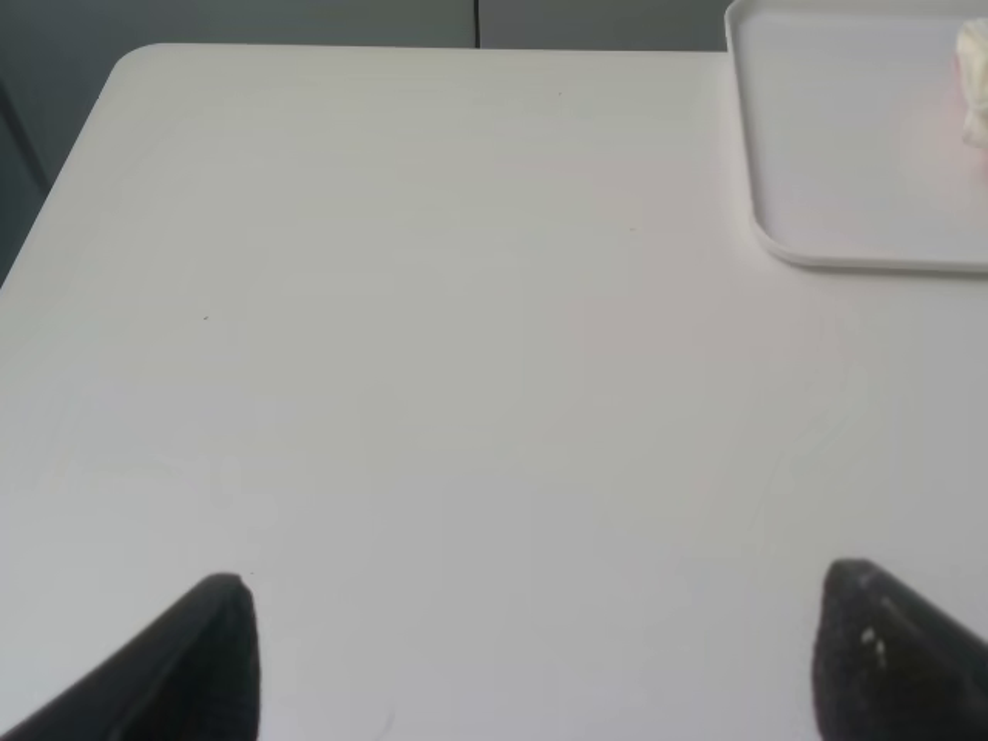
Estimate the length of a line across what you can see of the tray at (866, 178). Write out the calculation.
Physical size ≈ 13.3 cm
Edges: (744, 135), (960, 135)
Apparent size = 960 - 744 = 216 px
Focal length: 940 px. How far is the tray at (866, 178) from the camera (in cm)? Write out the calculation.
Depth = focal length * physical size / apparent size = 940 * 13.3 / 216 = 57.9 cm
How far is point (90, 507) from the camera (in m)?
0.412
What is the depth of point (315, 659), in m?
0.370
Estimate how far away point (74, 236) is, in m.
0.518
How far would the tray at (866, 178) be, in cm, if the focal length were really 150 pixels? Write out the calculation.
Depth = focal length * physical size / apparent size = 150 * 13.3 / 216 = 9.2 cm
